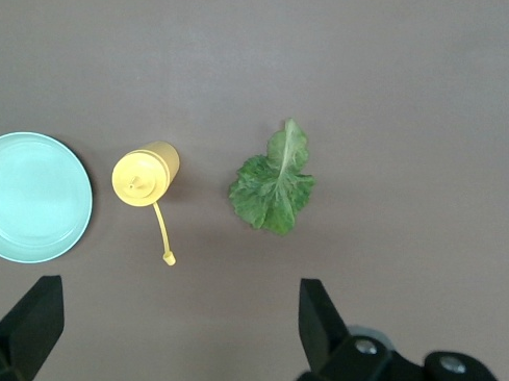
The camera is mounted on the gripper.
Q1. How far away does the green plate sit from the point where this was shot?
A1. ~0.613 m

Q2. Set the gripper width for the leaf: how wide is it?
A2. ~0.138 m

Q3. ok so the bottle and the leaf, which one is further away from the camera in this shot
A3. The leaf

